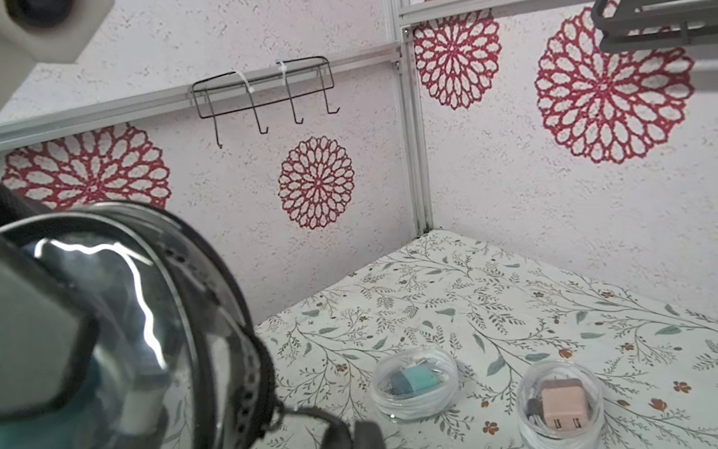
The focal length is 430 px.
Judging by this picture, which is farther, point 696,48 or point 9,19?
point 696,48

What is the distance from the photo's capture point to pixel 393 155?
0.922 metres

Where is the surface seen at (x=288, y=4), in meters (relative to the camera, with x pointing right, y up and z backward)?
(-0.121, 0.354, -0.717)

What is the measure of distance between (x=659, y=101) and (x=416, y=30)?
0.445 metres

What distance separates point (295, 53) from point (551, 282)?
1.846 ft

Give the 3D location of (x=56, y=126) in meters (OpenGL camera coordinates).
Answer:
(-0.400, 0.122, -0.553)

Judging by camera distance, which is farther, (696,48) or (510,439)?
(696,48)

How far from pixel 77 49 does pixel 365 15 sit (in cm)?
76.0

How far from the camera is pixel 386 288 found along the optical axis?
0.766 metres

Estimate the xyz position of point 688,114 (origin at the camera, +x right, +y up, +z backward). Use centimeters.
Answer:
(41.5, 13.0, -53.7)

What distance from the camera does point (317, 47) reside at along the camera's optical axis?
764 mm

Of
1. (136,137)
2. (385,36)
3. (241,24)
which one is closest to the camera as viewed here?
(136,137)

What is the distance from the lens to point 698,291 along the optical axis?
59.7 cm

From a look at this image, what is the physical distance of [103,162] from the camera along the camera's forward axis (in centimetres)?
60.7

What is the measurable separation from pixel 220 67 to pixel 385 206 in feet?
1.429

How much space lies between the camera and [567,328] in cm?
59.4

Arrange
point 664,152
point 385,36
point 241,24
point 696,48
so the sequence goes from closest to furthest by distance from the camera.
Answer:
point 696,48, point 664,152, point 241,24, point 385,36

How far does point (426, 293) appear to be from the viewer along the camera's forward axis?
0.730m

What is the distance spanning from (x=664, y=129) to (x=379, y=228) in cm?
53.7

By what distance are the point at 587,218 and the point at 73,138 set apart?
778mm

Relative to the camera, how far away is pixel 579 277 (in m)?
0.691

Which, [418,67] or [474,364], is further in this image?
[418,67]

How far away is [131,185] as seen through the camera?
63.6 cm
